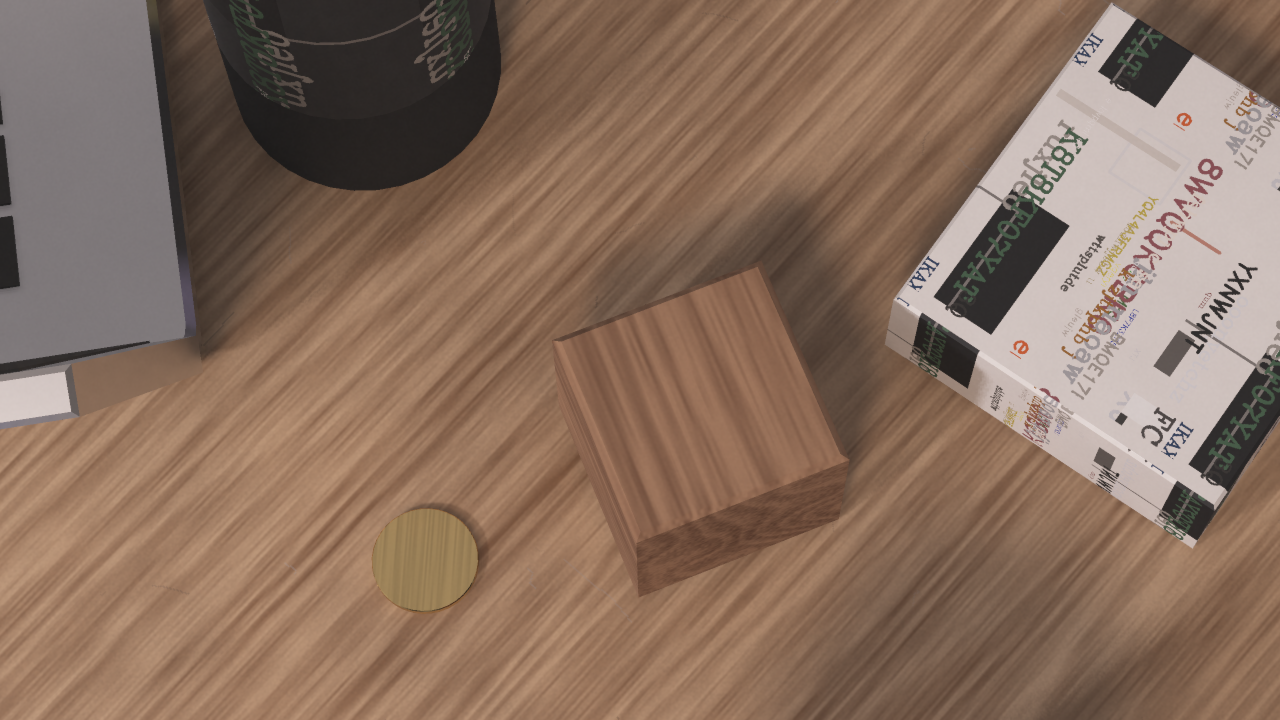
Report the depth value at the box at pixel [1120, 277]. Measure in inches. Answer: around 26.0 inches
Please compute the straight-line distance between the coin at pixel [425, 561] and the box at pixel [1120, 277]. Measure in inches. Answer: around 6.2 inches
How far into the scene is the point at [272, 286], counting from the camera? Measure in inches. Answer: around 27.3 inches
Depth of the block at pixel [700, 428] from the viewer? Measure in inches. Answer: around 24.9 inches
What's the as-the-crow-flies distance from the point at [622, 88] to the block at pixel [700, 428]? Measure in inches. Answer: around 4.2 inches
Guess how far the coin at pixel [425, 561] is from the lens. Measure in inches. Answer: around 26.4 inches
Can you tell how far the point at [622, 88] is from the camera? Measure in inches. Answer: around 27.8 inches
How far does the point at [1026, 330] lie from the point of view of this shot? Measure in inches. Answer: around 25.8 inches
